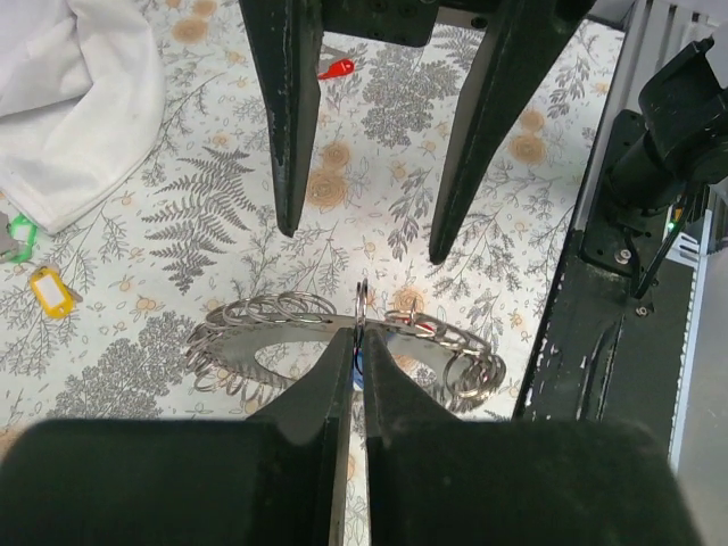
Question: With respect to the red key, is the yellow tag on the right or the left as seen in the photo?
Answer: left

Question: The yellow tag remains still. In the picture, must the red key travel down or up to get to it?
Answer: down

Question: Is 300 millimetres of forward travel too little to carry the fingertips to the point where they line up with the red key? Reply YES or NO.
Answer: YES

